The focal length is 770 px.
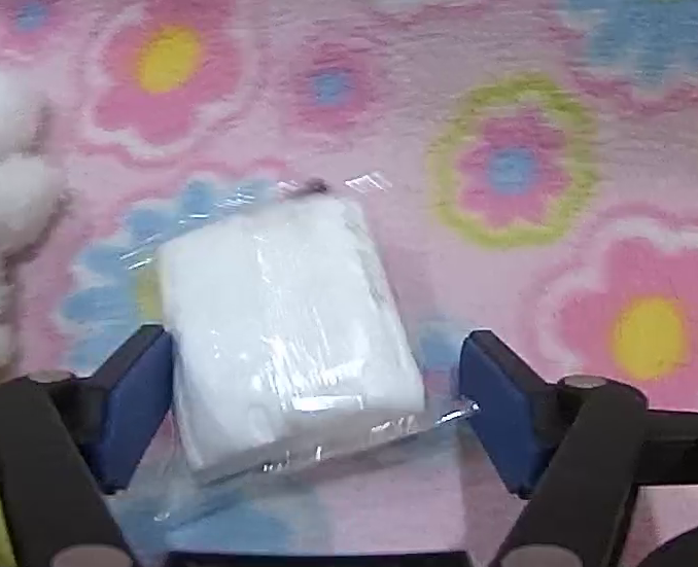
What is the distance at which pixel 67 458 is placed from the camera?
0.253ft

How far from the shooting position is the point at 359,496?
0.526 feet

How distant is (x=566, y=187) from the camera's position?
0.205 m

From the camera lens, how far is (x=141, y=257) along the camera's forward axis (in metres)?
0.201

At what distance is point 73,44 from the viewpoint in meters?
0.238

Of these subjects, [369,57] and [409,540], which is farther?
[369,57]

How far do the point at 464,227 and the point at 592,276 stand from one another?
1.43 inches

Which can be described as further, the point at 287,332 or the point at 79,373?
the point at 79,373

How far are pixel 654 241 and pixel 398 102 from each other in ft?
0.269

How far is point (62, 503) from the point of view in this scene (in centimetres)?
6.8

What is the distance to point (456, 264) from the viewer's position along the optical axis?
198 millimetres

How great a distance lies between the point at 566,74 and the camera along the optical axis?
0.200 meters

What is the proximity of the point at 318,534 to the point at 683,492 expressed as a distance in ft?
0.245

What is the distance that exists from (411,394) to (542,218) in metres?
0.091

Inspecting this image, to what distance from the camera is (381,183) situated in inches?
8.36

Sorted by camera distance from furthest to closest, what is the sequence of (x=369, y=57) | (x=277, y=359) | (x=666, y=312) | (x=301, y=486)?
(x=369, y=57), (x=666, y=312), (x=301, y=486), (x=277, y=359)

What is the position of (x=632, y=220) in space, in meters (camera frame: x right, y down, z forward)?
(0.077, -0.015, 0.199)

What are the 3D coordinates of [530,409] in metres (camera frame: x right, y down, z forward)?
(0.025, 0.018, 0.106)

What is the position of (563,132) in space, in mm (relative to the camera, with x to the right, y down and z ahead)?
(60, -41, 205)

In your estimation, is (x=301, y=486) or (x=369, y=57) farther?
(x=369, y=57)

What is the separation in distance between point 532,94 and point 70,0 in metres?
0.155

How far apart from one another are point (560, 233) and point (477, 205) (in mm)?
24

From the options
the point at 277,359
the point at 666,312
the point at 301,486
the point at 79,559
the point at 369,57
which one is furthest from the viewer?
the point at 369,57
